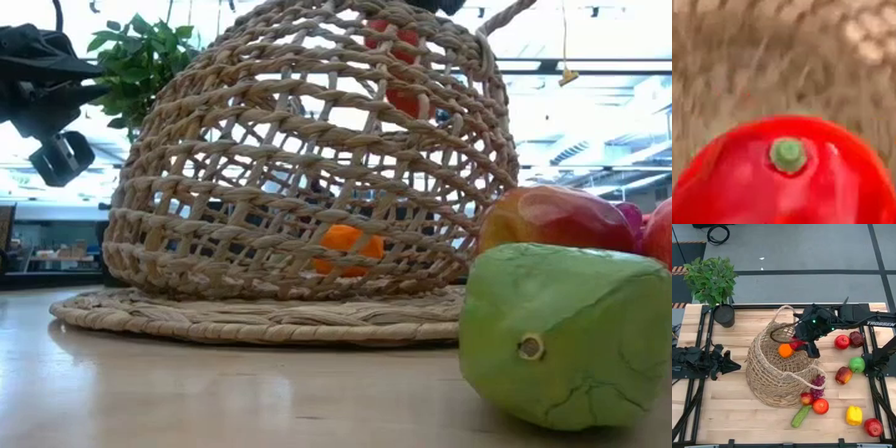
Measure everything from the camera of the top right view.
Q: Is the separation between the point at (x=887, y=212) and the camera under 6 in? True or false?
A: true
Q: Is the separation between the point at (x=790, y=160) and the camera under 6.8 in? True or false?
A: true
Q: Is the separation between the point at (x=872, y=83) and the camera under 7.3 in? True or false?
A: false
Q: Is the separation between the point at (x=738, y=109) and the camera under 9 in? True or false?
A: false
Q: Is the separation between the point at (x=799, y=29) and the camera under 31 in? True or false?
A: true
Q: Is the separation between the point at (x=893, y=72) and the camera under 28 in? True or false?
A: true
